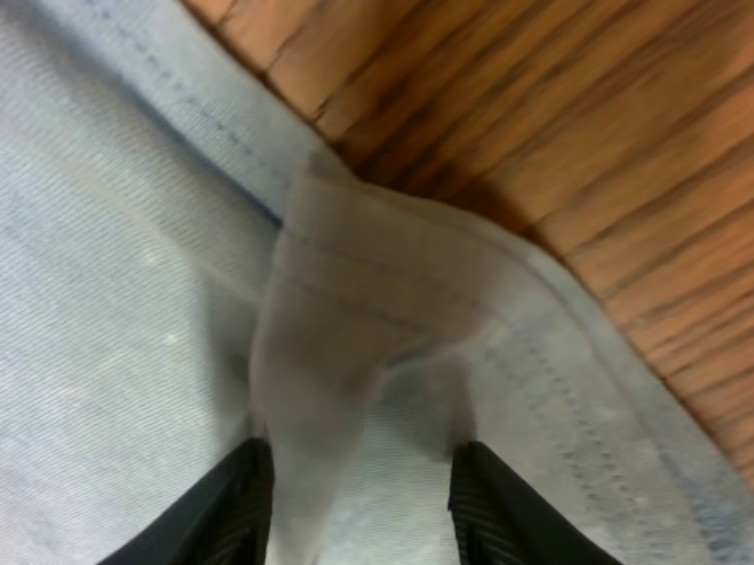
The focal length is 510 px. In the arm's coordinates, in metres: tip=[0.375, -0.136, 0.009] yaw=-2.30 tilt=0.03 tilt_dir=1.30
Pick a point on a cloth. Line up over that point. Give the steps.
Cloth: at (156, 292)
Spot straight below the gripper: (361, 417)
Error right in the picture ≈ -0.040 m
Error up in the picture ≈ 0.028 m
Picture right, in the arm's axes = (cos(yaw), sin(yaw)) = (cos(-2.30), sin(-2.30)) = (-0.666, -0.746)
Picture up, in the arm's axes = (-sin(yaw), cos(yaw)) = (0.746, -0.666)
Move = error right * picture right + error up * picture up = -0.040 * (-0.666, -0.746) + 0.028 * (0.746, -0.666) = (0.048, 0.011) m
Target = tip + move = (0.375, -0.136) + (0.048, 0.011) = (0.423, -0.125) m
Length of the move = sqrt(0.048^2 + 0.011^2) = 0.049 m
Lined up before moving (within 0.02 m)? 0.049 >= 0.02, so no
